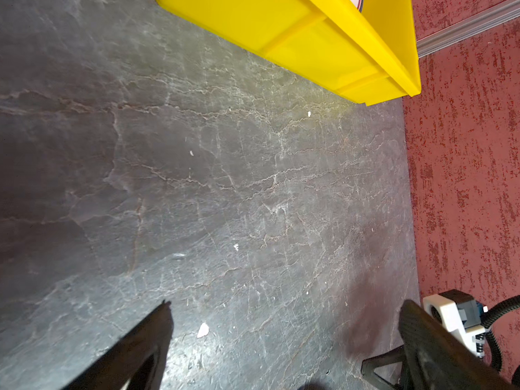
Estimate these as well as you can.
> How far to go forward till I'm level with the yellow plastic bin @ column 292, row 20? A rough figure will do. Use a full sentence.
Counting only the direction the gripper points, the yellow plastic bin @ column 292, row 20 is ahead of the jaw tips by 0.15 m.
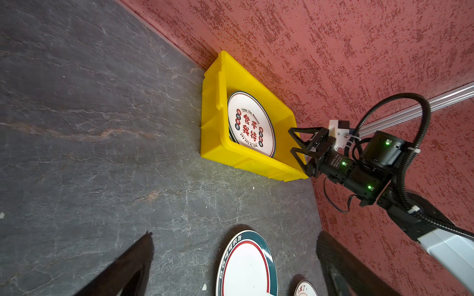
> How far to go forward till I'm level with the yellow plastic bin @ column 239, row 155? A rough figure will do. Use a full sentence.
Counting only the direction the gripper points, the yellow plastic bin @ column 239, row 155 is ahead of the jaw tips by 0.24 m.
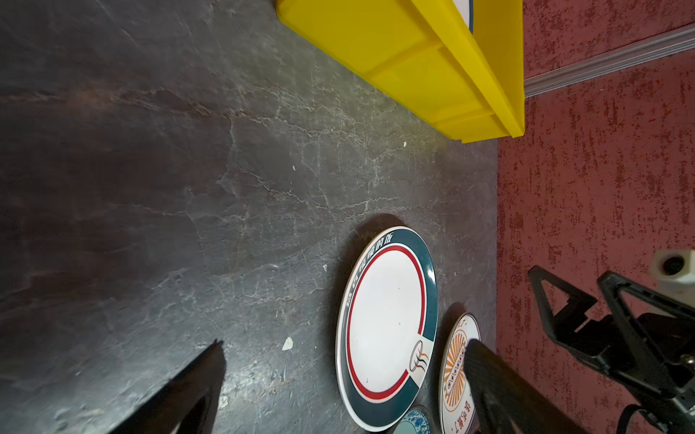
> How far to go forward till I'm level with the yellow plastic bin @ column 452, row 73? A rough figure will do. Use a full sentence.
Counting only the direction the gripper points, the yellow plastic bin @ column 452, row 73 is ahead of the jaw tips by 0.19 m.
